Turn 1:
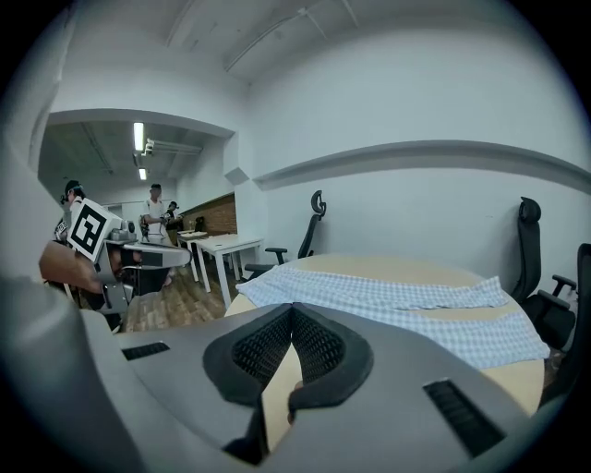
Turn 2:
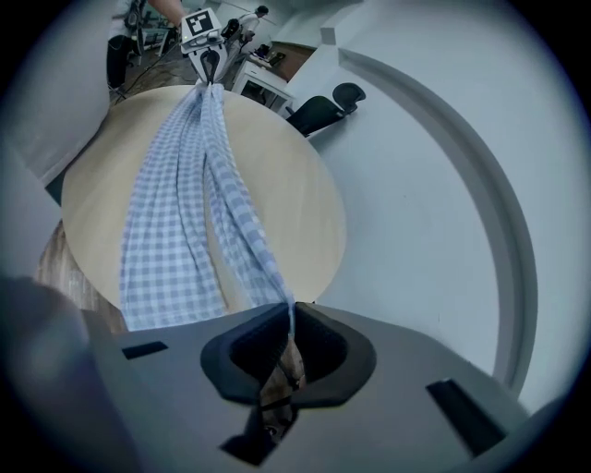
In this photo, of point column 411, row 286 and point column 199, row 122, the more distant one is point column 411, row 286.
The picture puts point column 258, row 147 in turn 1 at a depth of 151 centimeters.
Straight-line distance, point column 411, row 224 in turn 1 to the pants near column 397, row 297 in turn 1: 82 centimeters.
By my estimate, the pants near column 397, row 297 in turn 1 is 35 centimeters from the camera.
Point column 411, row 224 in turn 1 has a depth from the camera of 88 centimeters.
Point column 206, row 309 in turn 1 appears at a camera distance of 135 centimeters.
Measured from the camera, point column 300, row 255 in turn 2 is 36 centimeters away.
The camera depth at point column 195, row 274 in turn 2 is 20 centimeters.
